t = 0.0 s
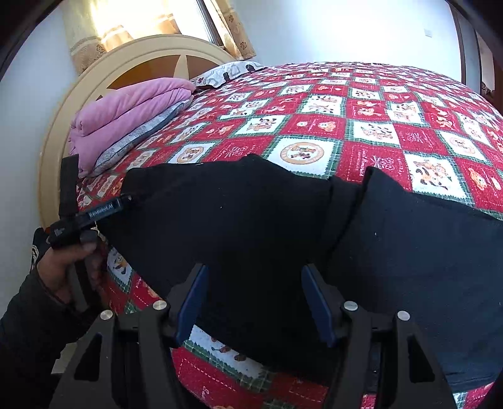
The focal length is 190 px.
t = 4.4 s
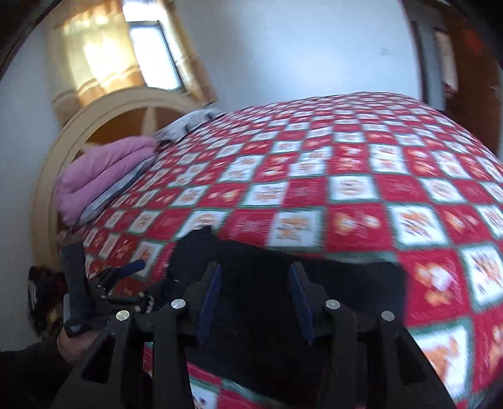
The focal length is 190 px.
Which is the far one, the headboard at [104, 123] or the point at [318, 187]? headboard at [104, 123]
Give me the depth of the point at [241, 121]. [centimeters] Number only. 99
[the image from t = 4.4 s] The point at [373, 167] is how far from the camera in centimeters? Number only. 34
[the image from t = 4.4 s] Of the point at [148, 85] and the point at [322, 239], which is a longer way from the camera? point at [148, 85]
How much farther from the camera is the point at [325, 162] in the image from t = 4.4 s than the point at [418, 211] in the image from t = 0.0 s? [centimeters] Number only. 30
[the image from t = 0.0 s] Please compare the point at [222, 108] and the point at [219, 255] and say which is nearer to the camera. point at [219, 255]
